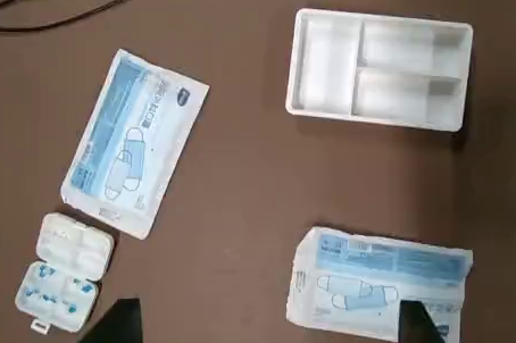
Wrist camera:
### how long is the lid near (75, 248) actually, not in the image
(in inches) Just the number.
4.4

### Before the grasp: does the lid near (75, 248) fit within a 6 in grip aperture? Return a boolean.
True

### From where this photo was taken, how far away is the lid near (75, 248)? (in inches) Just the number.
25.5

